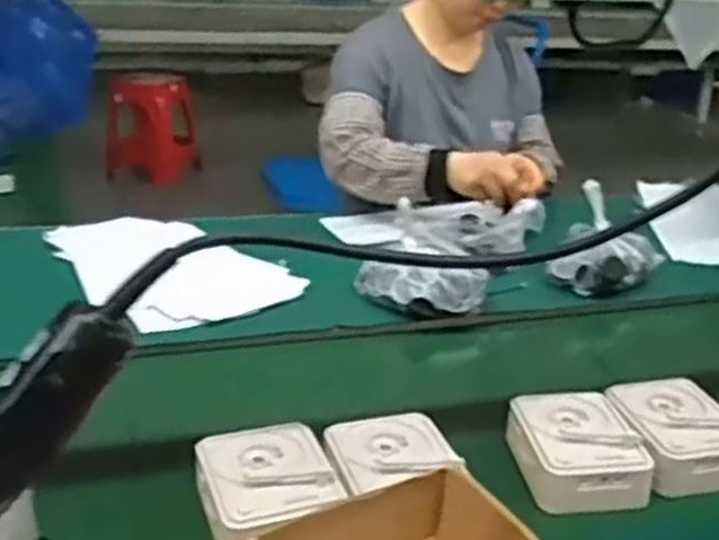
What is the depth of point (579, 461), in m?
0.751
